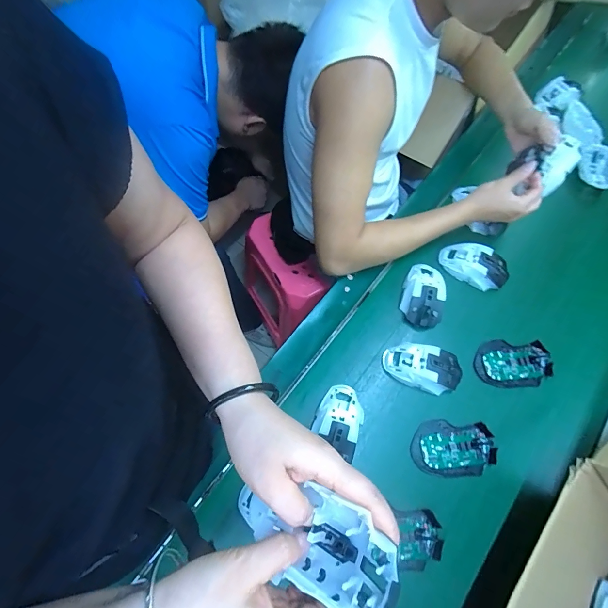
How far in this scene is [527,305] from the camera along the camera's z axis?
614mm

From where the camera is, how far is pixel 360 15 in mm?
440

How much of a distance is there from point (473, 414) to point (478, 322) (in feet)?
0.527

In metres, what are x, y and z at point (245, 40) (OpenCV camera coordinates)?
(-0.123, -0.553, 0.745)

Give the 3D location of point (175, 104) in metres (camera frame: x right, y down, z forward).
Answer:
(-0.233, -0.363, 0.646)

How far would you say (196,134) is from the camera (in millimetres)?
663

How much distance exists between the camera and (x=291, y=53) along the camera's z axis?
2.331ft

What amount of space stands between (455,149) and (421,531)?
28.85 inches

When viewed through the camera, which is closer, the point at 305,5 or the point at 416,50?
the point at 416,50

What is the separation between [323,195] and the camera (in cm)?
52.0

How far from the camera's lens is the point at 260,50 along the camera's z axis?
73.6 cm

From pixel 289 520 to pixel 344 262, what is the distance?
1.304ft

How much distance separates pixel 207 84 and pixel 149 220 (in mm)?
545

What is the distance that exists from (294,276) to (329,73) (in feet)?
1.776

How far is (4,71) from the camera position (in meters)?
0.167

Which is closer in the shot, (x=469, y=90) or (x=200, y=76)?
(x=200, y=76)

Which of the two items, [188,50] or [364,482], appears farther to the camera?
[188,50]

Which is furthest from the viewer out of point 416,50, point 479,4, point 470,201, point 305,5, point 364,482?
point 305,5

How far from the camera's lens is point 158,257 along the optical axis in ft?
1.015

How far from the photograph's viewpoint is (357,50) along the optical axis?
0.430 metres

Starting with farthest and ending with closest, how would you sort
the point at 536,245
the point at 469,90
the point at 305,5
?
the point at 305,5
the point at 469,90
the point at 536,245

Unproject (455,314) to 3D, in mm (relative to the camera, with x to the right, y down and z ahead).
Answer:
(260, 18, 611)

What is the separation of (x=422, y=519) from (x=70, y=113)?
0.550 metres
